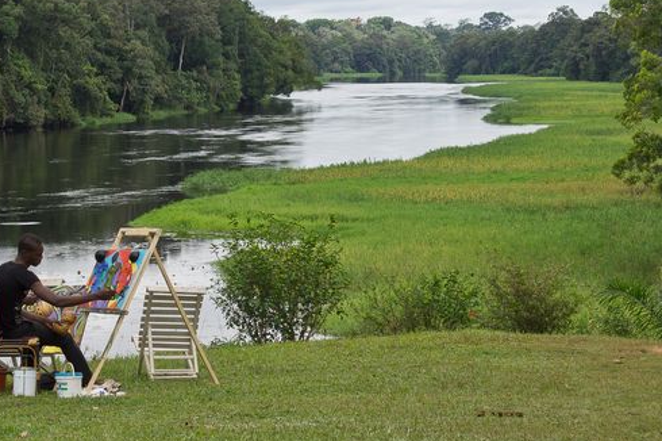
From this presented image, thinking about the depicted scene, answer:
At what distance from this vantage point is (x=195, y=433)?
8.79 metres

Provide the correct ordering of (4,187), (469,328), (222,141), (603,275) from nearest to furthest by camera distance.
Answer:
(469,328), (603,275), (4,187), (222,141)

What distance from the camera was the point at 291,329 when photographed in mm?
17938

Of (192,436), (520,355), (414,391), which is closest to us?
(192,436)

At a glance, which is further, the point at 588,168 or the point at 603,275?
the point at 588,168

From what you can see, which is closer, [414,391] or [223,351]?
[414,391]

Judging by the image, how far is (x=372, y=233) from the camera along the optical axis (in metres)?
32.6

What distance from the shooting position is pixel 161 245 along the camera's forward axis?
1262 inches

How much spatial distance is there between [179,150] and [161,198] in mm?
22602

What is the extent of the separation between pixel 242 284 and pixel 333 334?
2.63 meters

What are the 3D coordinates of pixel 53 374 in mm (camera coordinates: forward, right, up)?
(10973, -2479, -1374)

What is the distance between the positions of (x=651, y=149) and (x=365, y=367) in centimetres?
2147

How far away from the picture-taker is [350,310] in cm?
2185

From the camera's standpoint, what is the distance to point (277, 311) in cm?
1795

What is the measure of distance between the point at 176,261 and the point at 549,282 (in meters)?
13.7

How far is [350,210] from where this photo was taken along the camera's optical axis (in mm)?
37409

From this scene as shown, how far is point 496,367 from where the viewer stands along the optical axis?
41.8 feet

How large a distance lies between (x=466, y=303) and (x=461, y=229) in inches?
573

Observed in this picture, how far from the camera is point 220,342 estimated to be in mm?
18253

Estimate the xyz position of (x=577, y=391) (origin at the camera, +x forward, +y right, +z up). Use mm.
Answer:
(11361, 2181, -1519)

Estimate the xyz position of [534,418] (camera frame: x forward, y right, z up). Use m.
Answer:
(9.95, 1.58, -1.55)

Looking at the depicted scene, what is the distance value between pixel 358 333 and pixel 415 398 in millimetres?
8437

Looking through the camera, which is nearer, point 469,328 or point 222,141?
point 469,328
